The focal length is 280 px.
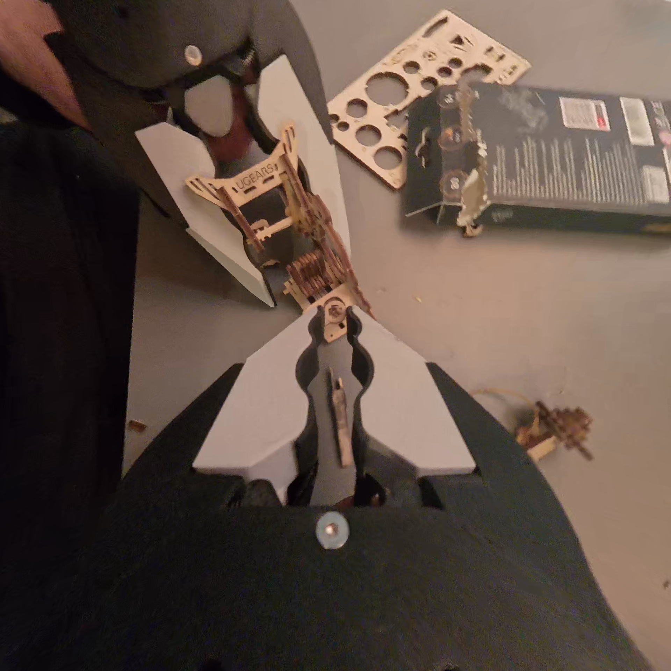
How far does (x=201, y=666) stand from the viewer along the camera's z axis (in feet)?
0.119

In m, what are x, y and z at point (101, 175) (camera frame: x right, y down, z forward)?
(-0.176, -0.120, 0.212)

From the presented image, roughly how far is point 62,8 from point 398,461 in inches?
7.15

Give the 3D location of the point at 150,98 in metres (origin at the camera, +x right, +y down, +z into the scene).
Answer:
(-0.081, -0.104, 0.124)

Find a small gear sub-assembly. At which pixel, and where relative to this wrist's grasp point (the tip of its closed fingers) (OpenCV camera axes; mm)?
[552, 421], offset (113, 60, -5)

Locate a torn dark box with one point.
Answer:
[544, 156]

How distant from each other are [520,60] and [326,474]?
1.147 feet

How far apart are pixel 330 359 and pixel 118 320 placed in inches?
5.60

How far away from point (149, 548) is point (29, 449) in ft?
0.615

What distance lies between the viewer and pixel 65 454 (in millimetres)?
166

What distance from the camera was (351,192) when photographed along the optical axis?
0.206 m

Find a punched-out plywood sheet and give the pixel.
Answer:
(399, 101)

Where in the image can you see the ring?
(334,311)

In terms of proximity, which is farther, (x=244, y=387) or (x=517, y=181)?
(x=517, y=181)

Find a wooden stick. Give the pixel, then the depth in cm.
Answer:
[341,425], 16.6 cm

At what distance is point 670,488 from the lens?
0.534 ft

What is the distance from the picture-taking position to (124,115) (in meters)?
0.116

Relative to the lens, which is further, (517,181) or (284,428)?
(517,181)

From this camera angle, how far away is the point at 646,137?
18.7 cm

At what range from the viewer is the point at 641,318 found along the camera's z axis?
186 millimetres

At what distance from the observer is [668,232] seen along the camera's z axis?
19.1 cm

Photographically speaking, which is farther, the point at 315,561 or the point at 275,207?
the point at 275,207

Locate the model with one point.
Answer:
(276, 203)
